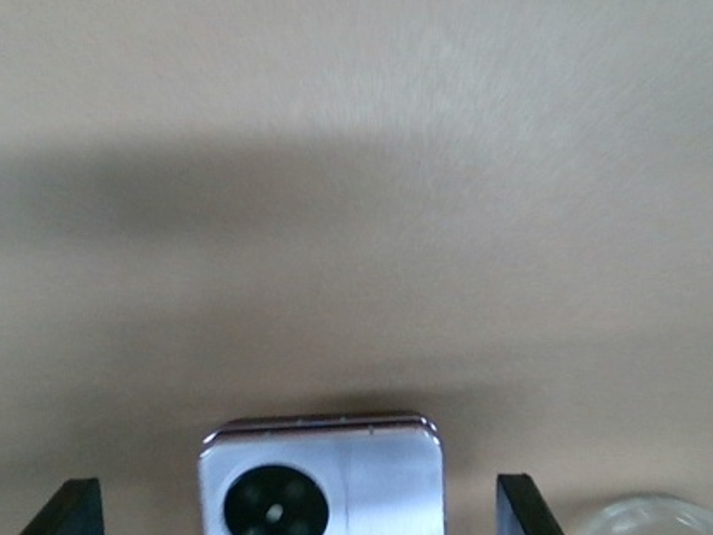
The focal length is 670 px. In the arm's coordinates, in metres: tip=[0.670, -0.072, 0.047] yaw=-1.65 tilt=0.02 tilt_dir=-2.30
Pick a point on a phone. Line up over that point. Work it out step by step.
Phone: at (323, 508)
Going straight down, the gripper lands at: (306, 422)
Error right in the image ≈ 0.005 m
Error up in the image ≈ -0.026 m
Image right, in the arm's axes = (cos(yaw), sin(yaw)) = (cos(-1.65), sin(-1.65)) = (-0.079, -0.997)
Image up, in the arm's axes = (-sin(yaw), cos(yaw)) = (0.997, -0.079)
Move = error right × image right + error up × image up = 0.005 × (-0.079, -0.997) + (-0.026) × (0.997, -0.079) = (-0.026, -0.003) m
Target = tip + move = (0.670, -0.072) + (-0.026, -0.003) = (0.644, -0.075) m
Distance to move = √((-0.026)² + (-0.003)²) = 0.026 m
Lined up to begin with (within 0.02 m)? 0.026 ≥ 0.02, so no
